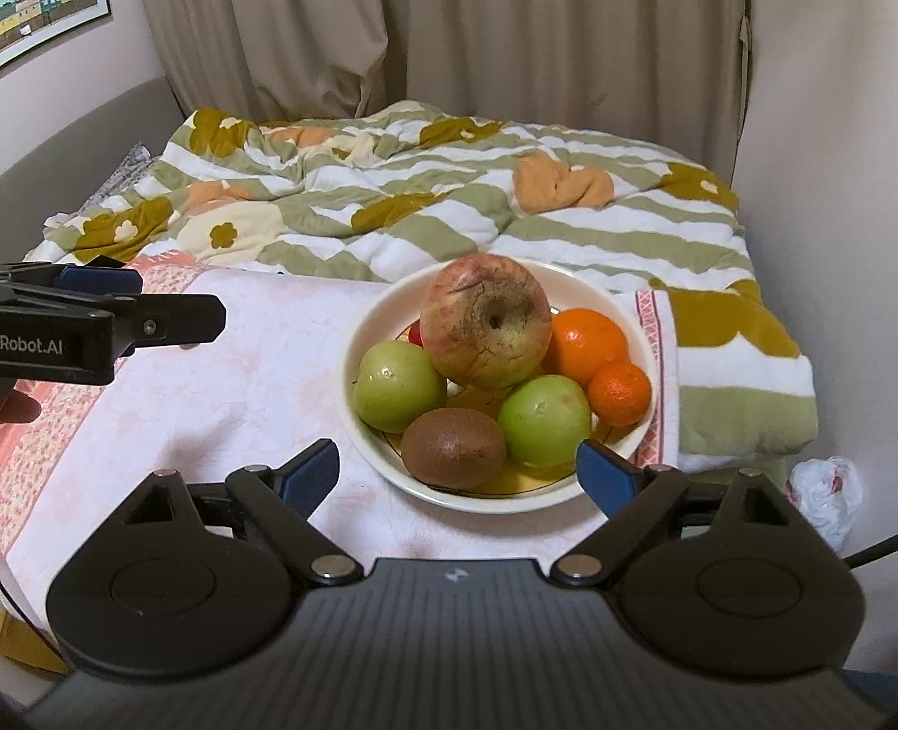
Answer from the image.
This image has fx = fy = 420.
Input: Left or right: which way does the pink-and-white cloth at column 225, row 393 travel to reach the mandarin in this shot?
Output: right
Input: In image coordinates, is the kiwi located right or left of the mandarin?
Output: left
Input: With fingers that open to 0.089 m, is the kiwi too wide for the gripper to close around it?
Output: No
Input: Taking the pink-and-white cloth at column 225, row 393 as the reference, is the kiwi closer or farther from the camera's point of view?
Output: closer
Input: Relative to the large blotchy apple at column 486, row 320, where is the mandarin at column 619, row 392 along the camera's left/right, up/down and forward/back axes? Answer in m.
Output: right by 0.072 / down by 0.036 / forward by 0.005
